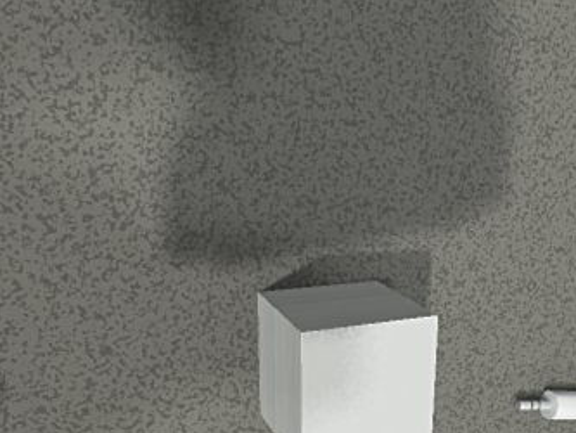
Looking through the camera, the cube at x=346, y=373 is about 170 millimetres away.
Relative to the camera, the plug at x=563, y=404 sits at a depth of 233 millimetres.
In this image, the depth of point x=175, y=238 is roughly 191 millimetres.
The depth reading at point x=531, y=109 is 220 millimetres.
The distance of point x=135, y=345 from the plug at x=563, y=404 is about 151 millimetres.
